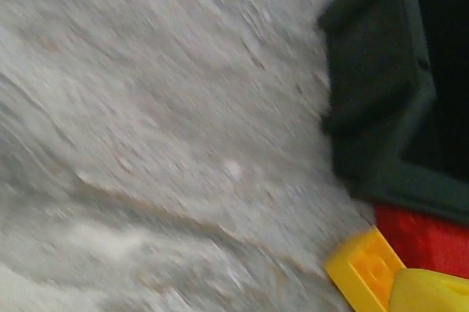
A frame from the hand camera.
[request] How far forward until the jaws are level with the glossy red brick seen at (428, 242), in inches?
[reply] 4.4 inches or so.
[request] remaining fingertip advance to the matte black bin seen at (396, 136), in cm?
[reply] Approx. 11.9 centimetres.
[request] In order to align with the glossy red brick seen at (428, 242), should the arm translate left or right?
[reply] I'm going with right.
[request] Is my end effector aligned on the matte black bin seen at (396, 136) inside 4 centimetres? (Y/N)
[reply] N
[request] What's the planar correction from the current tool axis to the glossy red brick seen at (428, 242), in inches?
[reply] The gripper should go 5.3 inches to the right and 3.0 inches down.
